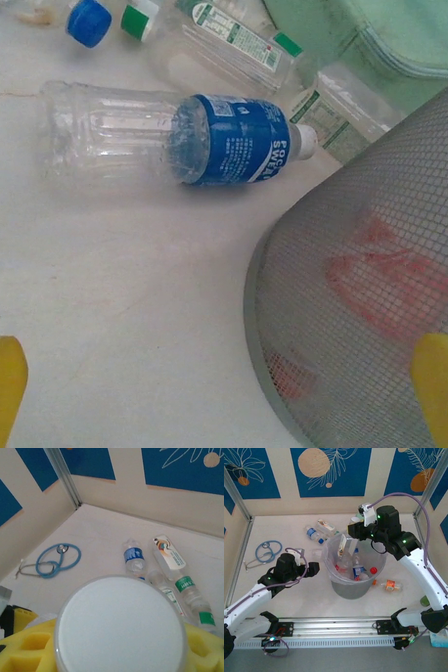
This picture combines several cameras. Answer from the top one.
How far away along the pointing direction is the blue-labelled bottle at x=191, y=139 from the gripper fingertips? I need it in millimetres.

165

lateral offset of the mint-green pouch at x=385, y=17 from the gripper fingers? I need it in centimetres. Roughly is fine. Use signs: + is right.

+16

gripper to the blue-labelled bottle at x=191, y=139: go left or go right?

left

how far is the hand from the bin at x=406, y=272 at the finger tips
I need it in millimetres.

112

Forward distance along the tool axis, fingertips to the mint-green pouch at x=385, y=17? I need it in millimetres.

327

